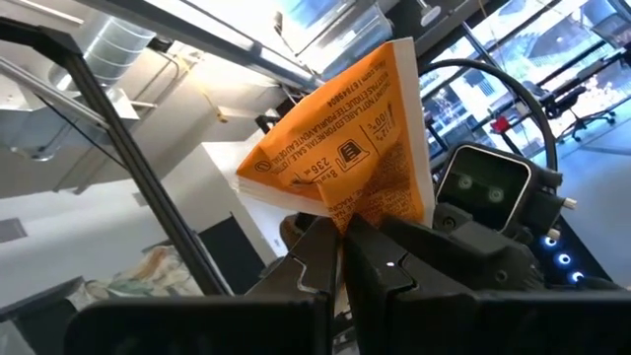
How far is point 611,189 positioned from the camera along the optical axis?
2696 mm

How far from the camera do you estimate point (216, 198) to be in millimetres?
4157

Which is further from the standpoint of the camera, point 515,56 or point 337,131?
point 515,56

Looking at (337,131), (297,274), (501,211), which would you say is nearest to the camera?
(297,274)

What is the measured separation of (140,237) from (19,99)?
8.404ft

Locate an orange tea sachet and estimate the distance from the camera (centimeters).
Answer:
(345, 148), 9.6 centimeters

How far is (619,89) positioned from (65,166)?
6555 millimetres

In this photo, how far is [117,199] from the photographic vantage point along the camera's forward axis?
427.9cm

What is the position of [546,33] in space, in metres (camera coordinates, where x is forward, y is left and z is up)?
(4.145, -3.045, 1.873)

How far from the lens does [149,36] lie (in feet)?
6.277

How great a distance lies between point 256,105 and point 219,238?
2225 millimetres

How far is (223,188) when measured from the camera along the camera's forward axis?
413.0cm

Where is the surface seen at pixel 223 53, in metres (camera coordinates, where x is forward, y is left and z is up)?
(1.977, 0.556, 0.759)

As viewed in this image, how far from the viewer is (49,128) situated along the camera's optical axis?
2.201 metres

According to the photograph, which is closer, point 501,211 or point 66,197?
point 501,211

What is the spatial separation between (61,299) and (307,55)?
3.207 m

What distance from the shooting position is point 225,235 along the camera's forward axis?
11.771 ft

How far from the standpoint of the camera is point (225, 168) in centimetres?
429.7
